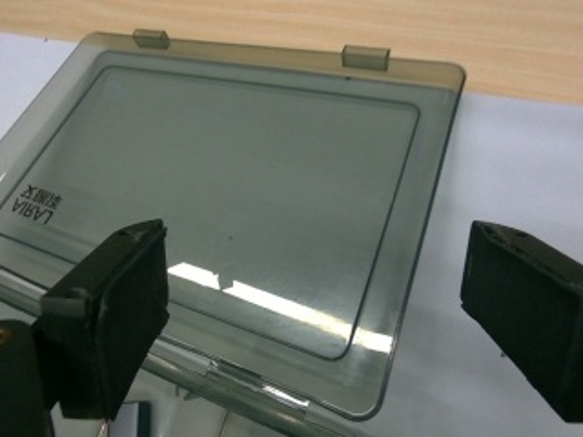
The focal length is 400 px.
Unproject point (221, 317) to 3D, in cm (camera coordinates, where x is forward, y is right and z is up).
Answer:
(15.9, -2.8, -4.0)

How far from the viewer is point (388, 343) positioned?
14.2 cm

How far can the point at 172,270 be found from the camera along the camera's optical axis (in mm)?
171

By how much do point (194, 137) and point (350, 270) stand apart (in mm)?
99

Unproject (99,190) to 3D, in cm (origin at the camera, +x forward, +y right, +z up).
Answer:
(19.5, -9.6, 1.4)

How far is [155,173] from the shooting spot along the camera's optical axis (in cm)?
19.0

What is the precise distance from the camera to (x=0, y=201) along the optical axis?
0.21 metres

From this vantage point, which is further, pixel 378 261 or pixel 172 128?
pixel 172 128

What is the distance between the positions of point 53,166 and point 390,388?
0.20 metres

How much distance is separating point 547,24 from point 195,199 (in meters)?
0.18

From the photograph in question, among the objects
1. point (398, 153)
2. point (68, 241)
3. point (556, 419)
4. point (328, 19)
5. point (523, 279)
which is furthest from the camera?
point (328, 19)

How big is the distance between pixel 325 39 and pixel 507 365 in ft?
0.58

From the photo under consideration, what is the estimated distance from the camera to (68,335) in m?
0.06

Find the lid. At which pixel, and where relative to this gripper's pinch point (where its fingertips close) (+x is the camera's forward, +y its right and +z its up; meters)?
[223, 172], offset (0.068, -0.037, 0.028)

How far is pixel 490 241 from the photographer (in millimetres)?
84

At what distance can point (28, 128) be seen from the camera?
222 mm

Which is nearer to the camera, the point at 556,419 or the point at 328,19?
the point at 556,419

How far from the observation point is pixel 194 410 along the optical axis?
5.92 inches
